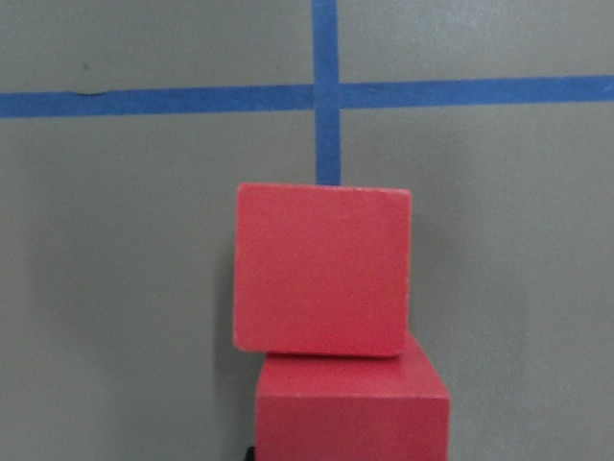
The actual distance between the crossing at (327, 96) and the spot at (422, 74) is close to 39 mm.
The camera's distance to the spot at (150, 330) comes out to 183 mm.
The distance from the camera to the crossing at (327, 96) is 177 mm.
